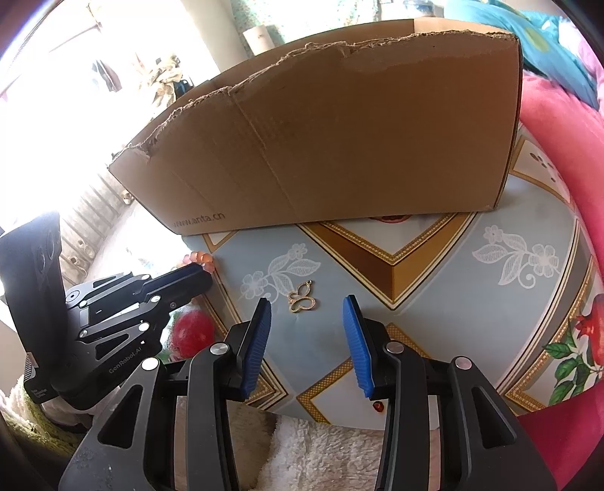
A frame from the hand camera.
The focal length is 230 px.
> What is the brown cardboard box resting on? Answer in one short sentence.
The cardboard box is on a table with a grey, white and gold patterned surface.
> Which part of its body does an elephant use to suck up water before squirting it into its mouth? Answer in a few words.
Its trunk
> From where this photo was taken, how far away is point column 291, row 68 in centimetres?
7.5
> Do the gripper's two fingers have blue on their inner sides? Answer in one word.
Yes
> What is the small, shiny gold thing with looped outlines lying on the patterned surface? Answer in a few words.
A butterfly-shaped pendant
